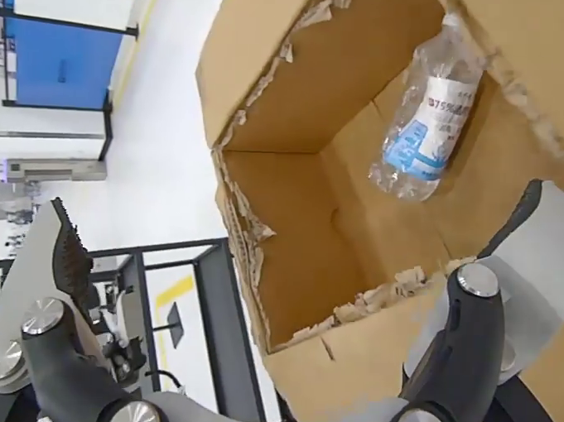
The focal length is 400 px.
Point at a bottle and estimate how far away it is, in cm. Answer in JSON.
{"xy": [445, 71], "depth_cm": 31.9}
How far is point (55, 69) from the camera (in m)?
4.193
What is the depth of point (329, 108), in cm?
44.2
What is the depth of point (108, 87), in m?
4.623
